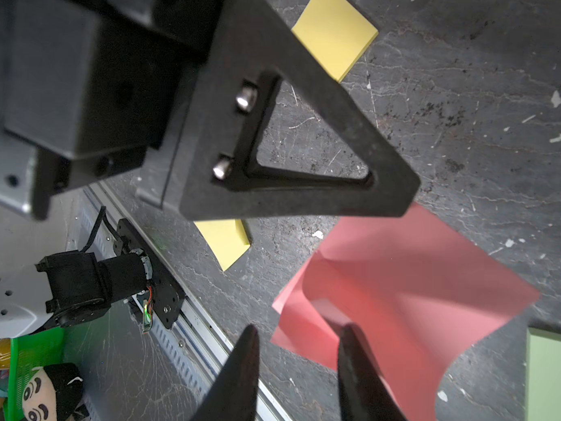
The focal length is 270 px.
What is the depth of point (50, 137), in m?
0.055
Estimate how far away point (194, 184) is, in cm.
8.4
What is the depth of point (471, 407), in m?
0.215
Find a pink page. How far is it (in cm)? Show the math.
Location: (465, 290)
Edges: (316, 251), (458, 355)
Size in pixels = sqrt((458 - 316)^2 + (355 - 251)^2) = 176 px
Real size ≈ 6.9 cm
Distance = focal length * real size / size in pixels = 270 * 6.9 / 176 = 10.6 cm
